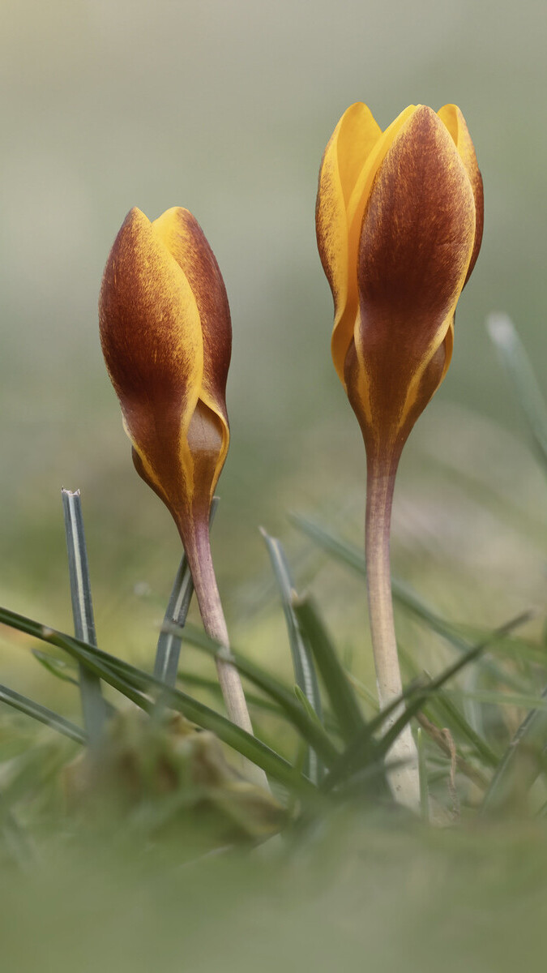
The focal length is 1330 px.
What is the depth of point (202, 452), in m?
0.127
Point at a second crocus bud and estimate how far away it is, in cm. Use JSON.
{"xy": [395, 311], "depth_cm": 12.1}
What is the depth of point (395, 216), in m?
0.117
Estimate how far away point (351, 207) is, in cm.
12.2
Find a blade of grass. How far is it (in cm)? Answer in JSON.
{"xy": [298, 648], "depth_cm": 14.0}
